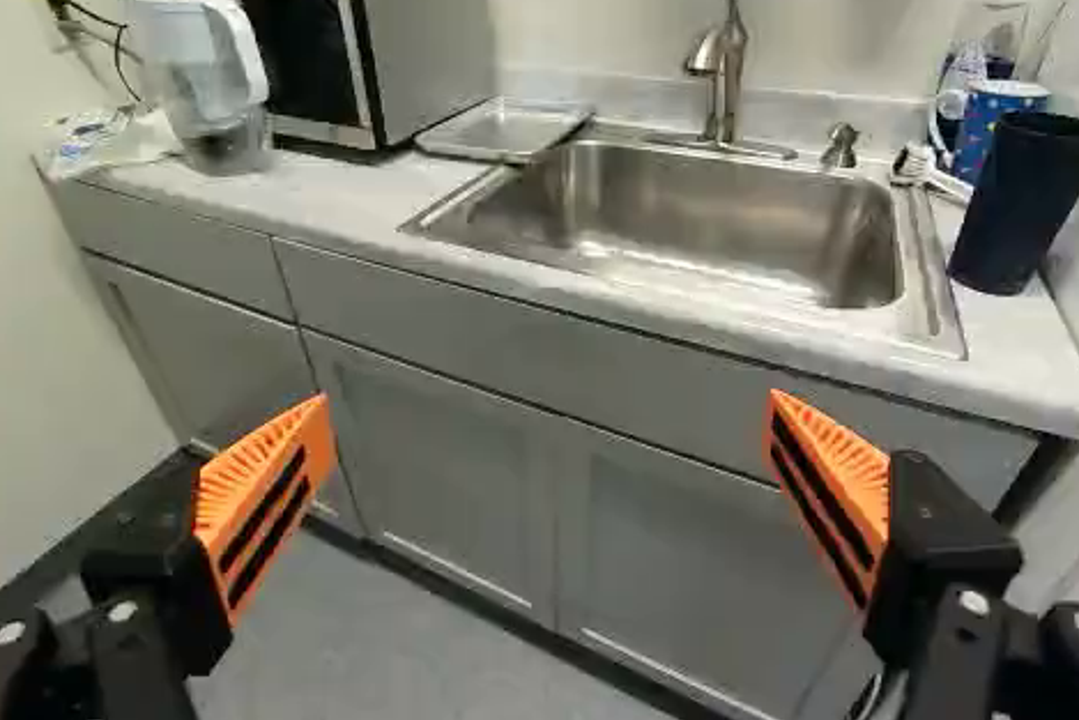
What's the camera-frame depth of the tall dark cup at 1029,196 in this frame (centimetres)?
49.1 centimetres

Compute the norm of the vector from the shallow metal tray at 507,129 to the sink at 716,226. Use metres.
0.395 metres

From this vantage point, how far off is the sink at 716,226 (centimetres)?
92.2 centimetres

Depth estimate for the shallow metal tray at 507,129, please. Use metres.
0.954 metres

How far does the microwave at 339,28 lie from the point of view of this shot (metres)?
0.761 metres

